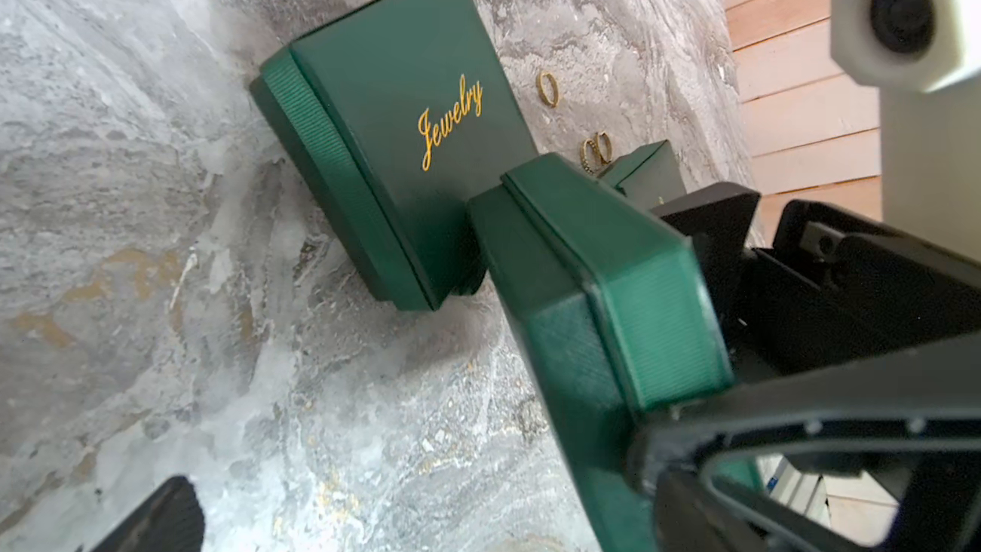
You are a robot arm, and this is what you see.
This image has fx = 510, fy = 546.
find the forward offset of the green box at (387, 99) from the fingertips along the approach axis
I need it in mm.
Something like 86 millimeters.
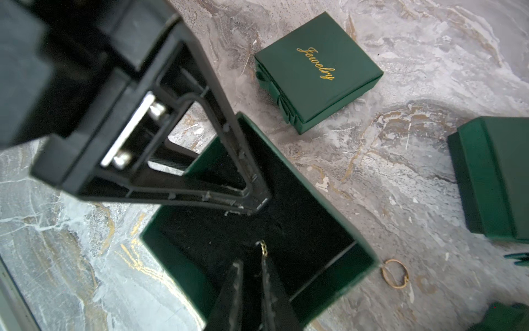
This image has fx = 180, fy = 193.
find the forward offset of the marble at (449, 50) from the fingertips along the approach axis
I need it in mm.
Something like 172 millimeters.
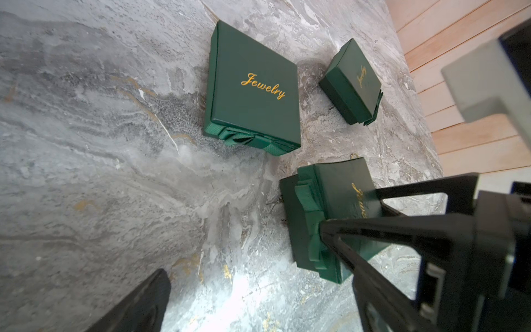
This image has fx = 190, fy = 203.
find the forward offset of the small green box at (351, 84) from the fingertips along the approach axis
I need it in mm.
Something like 201 millimeters.
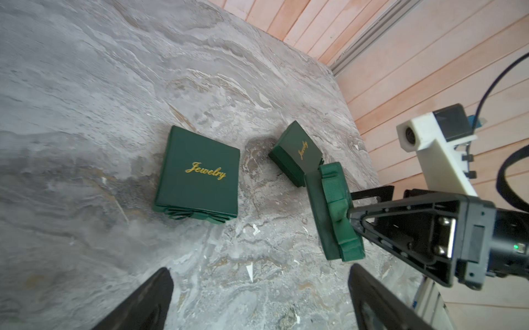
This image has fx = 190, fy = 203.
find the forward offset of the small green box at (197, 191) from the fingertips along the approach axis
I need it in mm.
Something like 96 millimeters.
